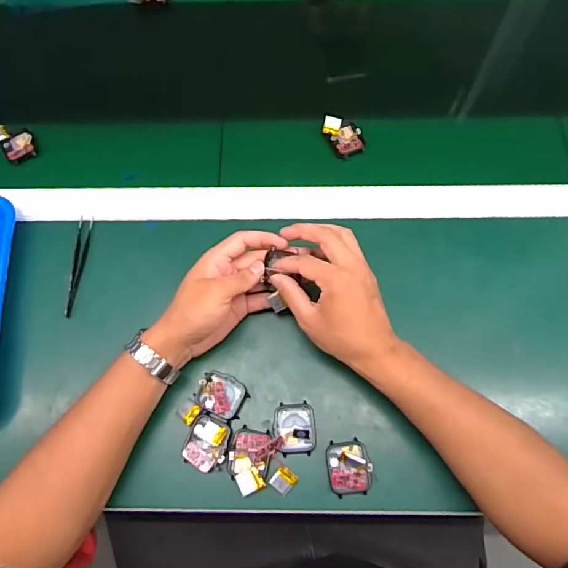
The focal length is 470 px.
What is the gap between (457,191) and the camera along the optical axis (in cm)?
56.0

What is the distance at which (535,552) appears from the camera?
1.189 ft

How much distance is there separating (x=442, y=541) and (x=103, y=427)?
0.468 meters

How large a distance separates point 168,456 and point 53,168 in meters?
0.363

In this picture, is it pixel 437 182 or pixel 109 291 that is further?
pixel 437 182

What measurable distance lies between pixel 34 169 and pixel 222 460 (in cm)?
40.4

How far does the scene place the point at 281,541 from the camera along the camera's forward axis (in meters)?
0.570

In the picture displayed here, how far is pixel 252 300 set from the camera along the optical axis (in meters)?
0.474

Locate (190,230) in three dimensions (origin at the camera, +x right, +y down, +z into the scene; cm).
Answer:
(-10.4, -6.0, 52.4)

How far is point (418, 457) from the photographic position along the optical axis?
0.430m

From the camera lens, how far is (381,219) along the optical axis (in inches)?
20.32

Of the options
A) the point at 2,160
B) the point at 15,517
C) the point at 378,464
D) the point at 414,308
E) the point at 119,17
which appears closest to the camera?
the point at 15,517

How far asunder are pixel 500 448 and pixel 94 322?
0.398 metres

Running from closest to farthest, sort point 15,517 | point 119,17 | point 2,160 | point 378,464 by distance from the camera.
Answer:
1. point 15,517
2. point 378,464
3. point 2,160
4. point 119,17

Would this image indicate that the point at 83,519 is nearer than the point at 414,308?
Yes

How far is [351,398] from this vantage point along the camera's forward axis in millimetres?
455

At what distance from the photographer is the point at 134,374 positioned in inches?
16.29

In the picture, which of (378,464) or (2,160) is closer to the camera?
(378,464)

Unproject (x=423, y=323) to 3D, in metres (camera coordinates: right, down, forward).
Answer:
(0.145, 0.041, 0.490)

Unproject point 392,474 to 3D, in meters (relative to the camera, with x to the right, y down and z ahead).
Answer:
(0.099, 0.174, 0.429)

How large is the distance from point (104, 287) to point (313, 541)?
40.7 centimetres

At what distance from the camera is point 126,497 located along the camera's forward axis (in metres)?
0.424

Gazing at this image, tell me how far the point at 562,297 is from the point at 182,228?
411 mm
